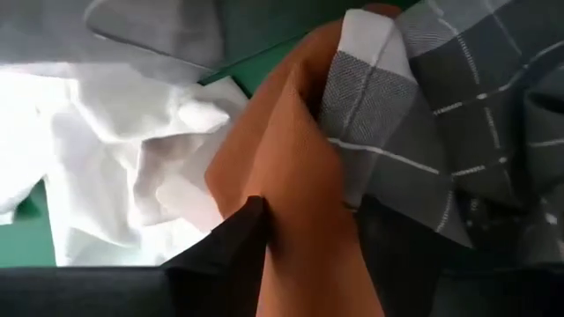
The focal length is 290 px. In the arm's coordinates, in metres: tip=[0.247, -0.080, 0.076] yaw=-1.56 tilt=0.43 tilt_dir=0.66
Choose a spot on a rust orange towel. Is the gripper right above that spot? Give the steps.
Rust orange towel: at (304, 176)
Spot straight below the gripper: (311, 211)
Offset right in the picture ≈ 0.000 m
Offset up in the picture ≈ 0.014 m
Picture right, in the arm's axes = (cos(yaw), sin(yaw)) = (cos(-1.56), sin(-1.56)) = (0.011, -1.000)
Picture up, in the arm's axes = (-sin(yaw), cos(yaw)) = (1.000, 0.011)
Move = offset right · picture right + offset up · picture up = 0.000 · (0.011, -1.000) + 0.014 · (1.000, 0.011) = (0.014, 0.000) m
New position = tip + move = (0.247, -0.080) + (0.014, 0.000) = (0.261, -0.080) m
Length of the move = √(0.014² + 0.000²) = 0.014 m
Lined up (within 0.02 m)? 0.014 < 0.02, so yes
